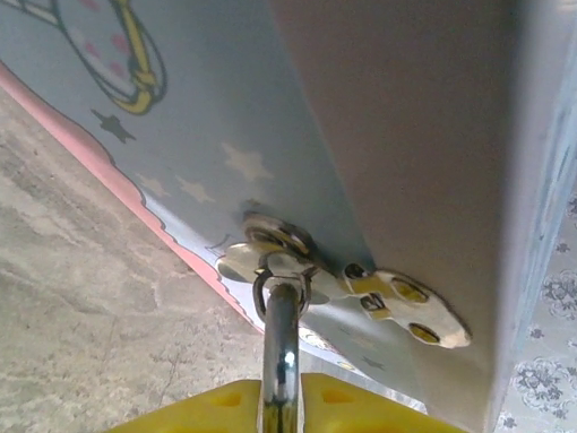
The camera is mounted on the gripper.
Which of these two is further from the camera: the surface at x=241, y=364, the surface at x=71, y=336? -> the surface at x=241, y=364
Which of these two is further from the camera: the surface at x=223, y=425, the surface at x=148, y=237? -> the surface at x=148, y=237
Which of these two is further from the camera: the surface at x=145, y=318, the surface at x=53, y=158? -> the surface at x=145, y=318
